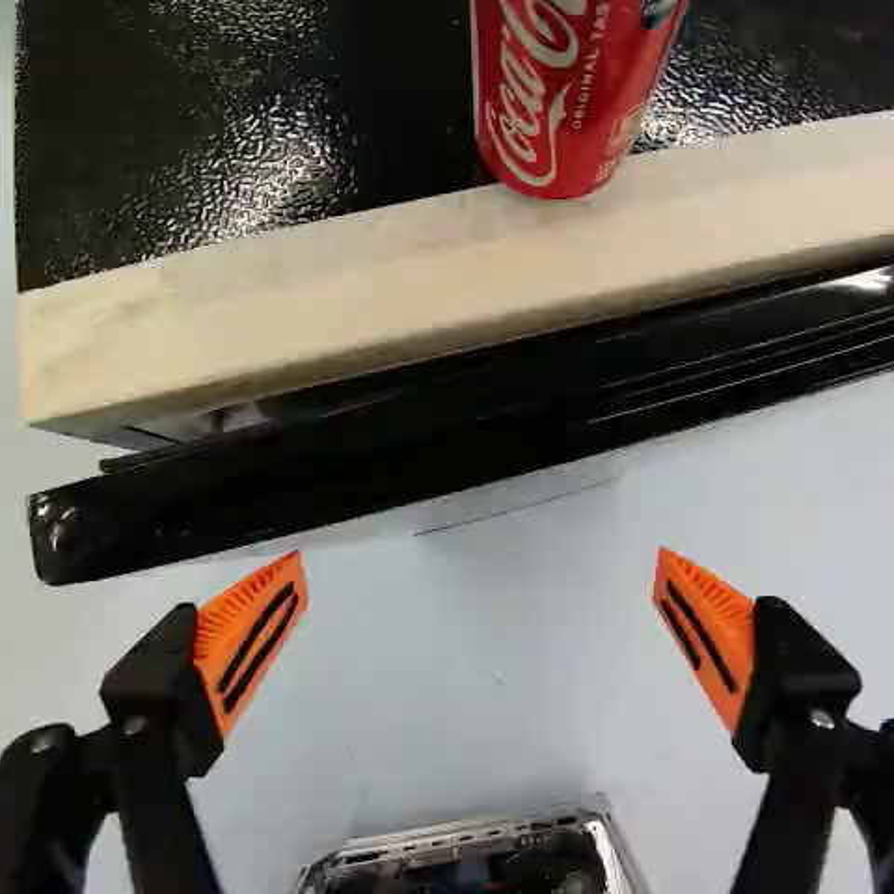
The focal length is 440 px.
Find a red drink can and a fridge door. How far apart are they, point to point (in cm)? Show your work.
Red drink can: at (555, 94), depth: about 11.7 cm
Fridge door: at (423, 451), depth: about 15.0 cm
Difference across the image: about 10.3 cm
Depth difference = 15.0 - 11.7 = 3.3 cm
Distance = sqrt(difference across the image^2 + depth difference^2) = sqrt(10.3^2 + 3.3^2) = 10.8 cm
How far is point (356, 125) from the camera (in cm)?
16.3
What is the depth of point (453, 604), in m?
0.898
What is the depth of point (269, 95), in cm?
16.4
